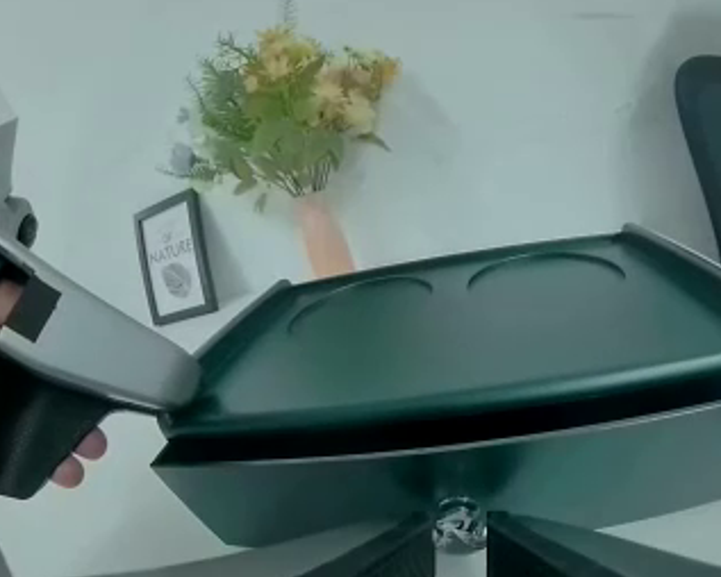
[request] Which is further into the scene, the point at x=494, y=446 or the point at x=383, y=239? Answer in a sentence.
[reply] The point at x=383, y=239, it's more distant.
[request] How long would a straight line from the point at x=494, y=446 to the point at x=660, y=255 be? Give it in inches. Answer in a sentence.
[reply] I get 5.4 inches.
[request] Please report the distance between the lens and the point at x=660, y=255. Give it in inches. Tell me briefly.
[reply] Approximately 5.3 inches.
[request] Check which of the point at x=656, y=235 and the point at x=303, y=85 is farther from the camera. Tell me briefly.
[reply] the point at x=303, y=85
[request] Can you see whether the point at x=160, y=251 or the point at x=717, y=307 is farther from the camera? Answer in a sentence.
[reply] It would be the point at x=160, y=251.
